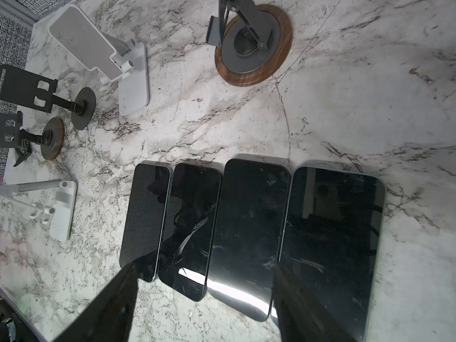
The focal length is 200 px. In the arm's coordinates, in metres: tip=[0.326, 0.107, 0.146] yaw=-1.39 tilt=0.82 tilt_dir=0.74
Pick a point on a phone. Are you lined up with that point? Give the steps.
Phone: at (150, 183)
Where the gripper would land if it went straight down: (262, 236)
Offset right in the picture ≈ -0.156 m
Offset up in the picture ≈ 0.059 m
Picture right, in the arm's axes = (cos(yaw), sin(yaw)) = (cos(-1.39), sin(-1.39)) = (0.180, -0.984)
Picture up, in the arm's axes = (-sin(yaw), cos(yaw)) = (0.984, 0.180)
Move = offset right * picture right + offset up * picture up = -0.156 * (0.180, -0.984) + 0.059 * (0.984, 0.180) = (0.030, 0.164) m
Target = tip + move = (0.326, 0.107) + (0.030, 0.164) = (0.356, 0.271) m
Length of the move = sqrt(0.030^2 + 0.164^2) = 0.167 m
Lined up (within 0.02 m)? 0.167 >= 0.02, so no
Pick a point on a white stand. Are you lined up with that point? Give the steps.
White stand: at (101, 51)
Where the gripper would land if it went straight down: (262, 236)
Offset right in the picture ≈ -0.197 m
Offset up in the picture ≈ 0.231 m
Picture right, in the arm's axes = (cos(yaw), sin(yaw)) = (cos(-1.39), sin(-1.39)) = (0.180, -0.984)
Picture up, in the arm's axes = (-sin(yaw), cos(yaw)) = (0.984, 0.180)
Move = offset right * picture right + offset up * picture up = -0.197 * (0.180, -0.984) + 0.231 * (0.984, 0.180) = (0.192, 0.235) m
Target = tip + move = (0.326, 0.107) + (0.192, 0.235) = (0.518, 0.342) m
Length of the move = sqrt(0.192^2 + 0.235^2) = 0.303 m
Lined up (within 0.02 m)? 0.303 >= 0.02, so no
